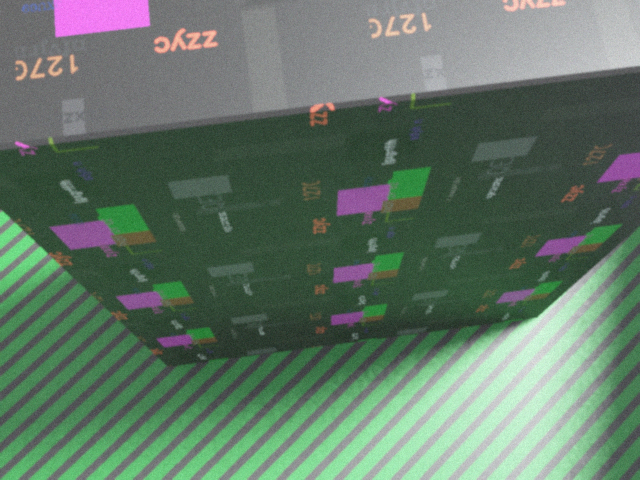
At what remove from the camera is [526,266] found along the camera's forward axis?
0.272 meters

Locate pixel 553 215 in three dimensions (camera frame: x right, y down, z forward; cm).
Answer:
(6.0, -0.6, 22.3)

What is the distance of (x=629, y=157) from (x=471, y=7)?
60mm

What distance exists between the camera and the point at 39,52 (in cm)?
14.9

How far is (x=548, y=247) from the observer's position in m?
0.253

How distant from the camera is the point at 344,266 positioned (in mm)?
243

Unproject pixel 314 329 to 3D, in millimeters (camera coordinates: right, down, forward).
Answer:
(-2, 33, 321)

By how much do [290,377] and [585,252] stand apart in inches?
5.48

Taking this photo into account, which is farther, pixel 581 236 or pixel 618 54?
pixel 581 236

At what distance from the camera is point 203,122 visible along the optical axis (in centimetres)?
14.5

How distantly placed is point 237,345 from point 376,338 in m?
0.060

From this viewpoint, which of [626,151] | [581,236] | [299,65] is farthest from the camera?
[581,236]

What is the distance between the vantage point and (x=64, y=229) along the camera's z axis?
184mm

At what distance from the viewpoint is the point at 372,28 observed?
0.150m

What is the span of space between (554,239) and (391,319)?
3.61 inches

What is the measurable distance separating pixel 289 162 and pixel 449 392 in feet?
0.686

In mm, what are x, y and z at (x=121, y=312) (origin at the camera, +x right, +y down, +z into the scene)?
(-60, 22, 258)

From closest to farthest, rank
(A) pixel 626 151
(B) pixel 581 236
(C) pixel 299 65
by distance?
(C) pixel 299 65
(A) pixel 626 151
(B) pixel 581 236

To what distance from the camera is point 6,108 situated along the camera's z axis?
0.478 feet

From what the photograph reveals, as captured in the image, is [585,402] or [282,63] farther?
[585,402]

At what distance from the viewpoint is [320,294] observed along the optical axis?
10.64 inches

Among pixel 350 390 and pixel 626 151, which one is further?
pixel 350 390

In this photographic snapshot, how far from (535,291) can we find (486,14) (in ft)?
0.574
